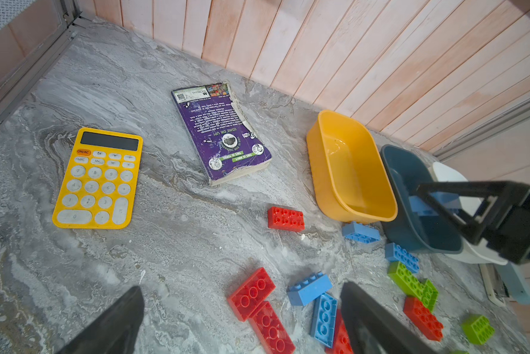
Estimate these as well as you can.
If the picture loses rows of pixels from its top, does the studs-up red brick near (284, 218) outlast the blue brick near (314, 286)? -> no
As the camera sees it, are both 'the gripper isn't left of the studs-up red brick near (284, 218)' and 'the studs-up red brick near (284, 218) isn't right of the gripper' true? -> no
